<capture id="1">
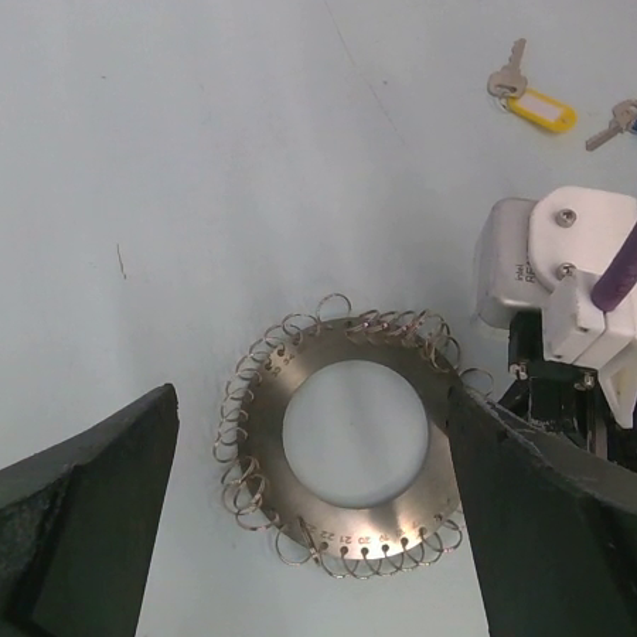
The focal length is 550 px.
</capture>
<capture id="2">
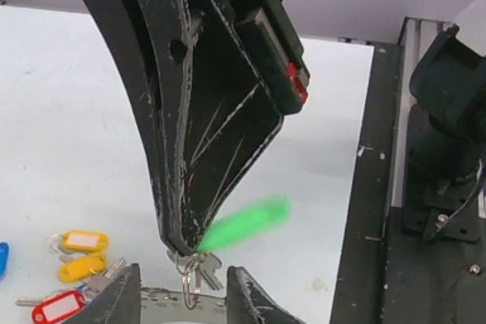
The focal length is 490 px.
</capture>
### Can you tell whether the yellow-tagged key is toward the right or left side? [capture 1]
right

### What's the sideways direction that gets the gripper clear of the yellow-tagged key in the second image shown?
right

